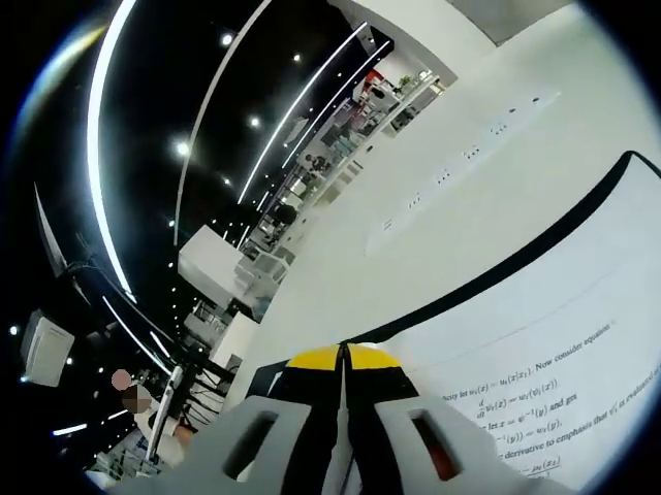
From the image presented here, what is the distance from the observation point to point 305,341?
0.778 ft

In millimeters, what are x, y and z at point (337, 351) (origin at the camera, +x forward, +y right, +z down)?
(100, -1, 49)

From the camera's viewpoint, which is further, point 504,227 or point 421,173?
point 421,173

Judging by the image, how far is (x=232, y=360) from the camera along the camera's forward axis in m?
1.549

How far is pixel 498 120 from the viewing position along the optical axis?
0.521ft

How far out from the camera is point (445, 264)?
0.426 ft

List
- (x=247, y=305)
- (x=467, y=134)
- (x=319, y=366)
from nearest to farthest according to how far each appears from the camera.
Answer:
1. (x=319, y=366)
2. (x=467, y=134)
3. (x=247, y=305)

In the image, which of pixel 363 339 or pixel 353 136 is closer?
pixel 363 339

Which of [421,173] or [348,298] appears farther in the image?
[421,173]

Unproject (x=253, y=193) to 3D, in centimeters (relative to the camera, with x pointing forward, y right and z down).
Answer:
(487.0, -205.6, -143.2)

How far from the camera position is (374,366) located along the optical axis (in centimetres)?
8.4

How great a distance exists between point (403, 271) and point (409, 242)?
0.032m

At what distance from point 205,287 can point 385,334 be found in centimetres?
479.2

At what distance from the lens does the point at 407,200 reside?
0.249 metres

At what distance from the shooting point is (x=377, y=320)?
0.509 ft

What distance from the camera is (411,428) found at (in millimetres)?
44

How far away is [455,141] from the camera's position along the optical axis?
0.740ft

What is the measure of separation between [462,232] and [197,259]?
4.707m

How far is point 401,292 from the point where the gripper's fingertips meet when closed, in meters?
0.060

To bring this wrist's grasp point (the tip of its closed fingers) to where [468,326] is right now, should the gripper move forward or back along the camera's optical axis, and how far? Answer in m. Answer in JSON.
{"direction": "back", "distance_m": 0.049}

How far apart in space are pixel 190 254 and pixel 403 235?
4737 mm

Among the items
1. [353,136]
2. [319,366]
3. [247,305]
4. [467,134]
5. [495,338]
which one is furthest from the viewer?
[247,305]

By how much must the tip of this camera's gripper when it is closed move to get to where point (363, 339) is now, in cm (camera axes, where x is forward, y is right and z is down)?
(2.7, 1.4, 0.3)

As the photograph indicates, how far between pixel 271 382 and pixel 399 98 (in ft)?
15.028

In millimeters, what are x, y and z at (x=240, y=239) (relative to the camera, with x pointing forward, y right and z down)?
(4770, -2315, -298)

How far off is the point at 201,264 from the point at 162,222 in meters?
1.213

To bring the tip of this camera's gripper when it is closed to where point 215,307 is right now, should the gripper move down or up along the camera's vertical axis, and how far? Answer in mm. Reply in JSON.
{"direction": "down", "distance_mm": 1178}
